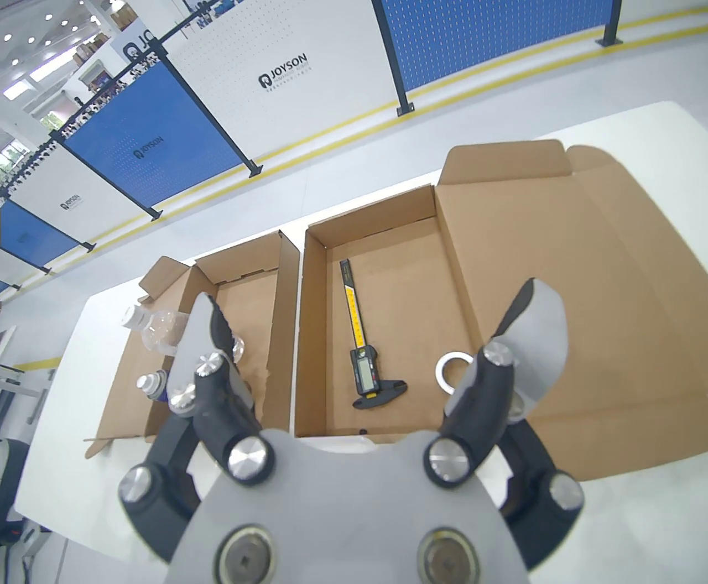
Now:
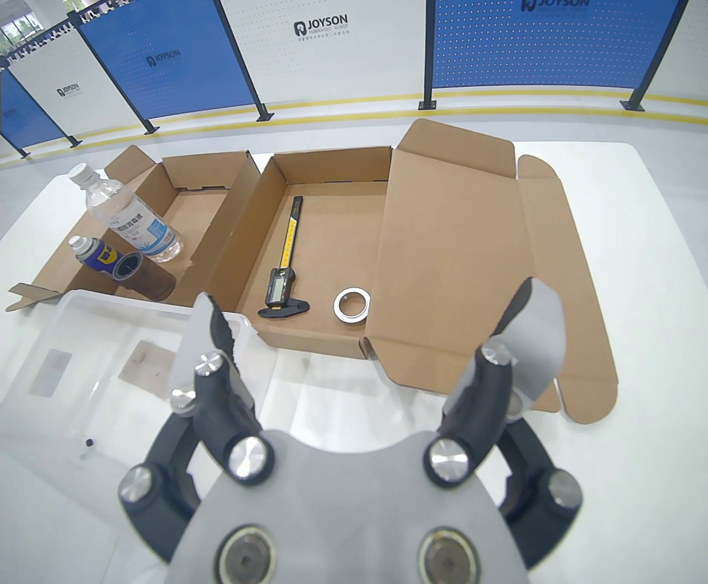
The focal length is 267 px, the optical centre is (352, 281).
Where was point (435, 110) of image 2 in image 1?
[415, 112]
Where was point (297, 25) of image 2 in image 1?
[262, 78]
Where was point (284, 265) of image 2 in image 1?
[360, 343]
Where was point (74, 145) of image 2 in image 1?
[90, 249]
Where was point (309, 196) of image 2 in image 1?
[354, 256]
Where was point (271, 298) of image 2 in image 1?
[363, 387]
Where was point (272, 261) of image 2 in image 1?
[344, 340]
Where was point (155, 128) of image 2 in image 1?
[159, 213]
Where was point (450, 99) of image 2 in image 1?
[426, 95]
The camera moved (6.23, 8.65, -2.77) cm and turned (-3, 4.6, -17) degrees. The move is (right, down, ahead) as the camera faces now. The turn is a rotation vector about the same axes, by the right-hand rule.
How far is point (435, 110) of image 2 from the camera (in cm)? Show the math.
Match in image 1: (415, 112)
Lens distortion: small
Corrected for the turn = (415, 112) rotated by (3, -4.6, 17) degrees = (444, 119)
Disparity in x = 444 - 435 = 9 px, too small to triangulate
Depth by eye ≈ 200.4 cm
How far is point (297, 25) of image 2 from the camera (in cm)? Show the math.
Match in image 1: (262, 78)
Lens distortion: too large to triangulate
Depth by eye ≈ 183.0 cm
